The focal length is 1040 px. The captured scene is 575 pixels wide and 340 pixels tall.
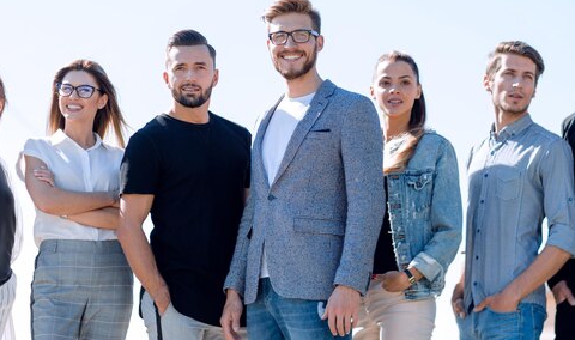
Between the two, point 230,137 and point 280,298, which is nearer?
point 280,298

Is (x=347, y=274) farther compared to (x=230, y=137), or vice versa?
(x=230, y=137)

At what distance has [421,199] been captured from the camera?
17.6 ft

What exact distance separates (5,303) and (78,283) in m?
0.60

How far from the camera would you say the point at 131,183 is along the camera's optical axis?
17.8 feet

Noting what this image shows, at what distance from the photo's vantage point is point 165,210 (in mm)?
5513

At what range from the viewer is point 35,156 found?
6.05 meters

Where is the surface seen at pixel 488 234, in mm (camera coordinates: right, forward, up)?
(1034, 5340, -330)

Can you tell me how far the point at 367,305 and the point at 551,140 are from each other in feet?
4.21

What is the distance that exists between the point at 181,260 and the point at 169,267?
0.08m

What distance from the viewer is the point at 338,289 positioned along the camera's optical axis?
467 cm

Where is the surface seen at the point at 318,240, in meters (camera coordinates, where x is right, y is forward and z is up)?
(0.14, 4.83, -0.33)

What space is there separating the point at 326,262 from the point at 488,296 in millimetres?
985

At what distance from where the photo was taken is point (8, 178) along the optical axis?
20.8 feet

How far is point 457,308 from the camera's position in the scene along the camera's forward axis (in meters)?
5.53

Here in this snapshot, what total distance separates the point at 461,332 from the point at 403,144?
3.42 ft

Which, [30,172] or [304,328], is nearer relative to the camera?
[304,328]

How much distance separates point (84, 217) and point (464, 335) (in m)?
2.19

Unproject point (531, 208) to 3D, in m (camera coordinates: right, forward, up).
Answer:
(1.24, 5.25, -0.20)

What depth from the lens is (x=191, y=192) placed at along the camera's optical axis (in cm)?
551

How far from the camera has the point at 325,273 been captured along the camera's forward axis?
15.7 feet
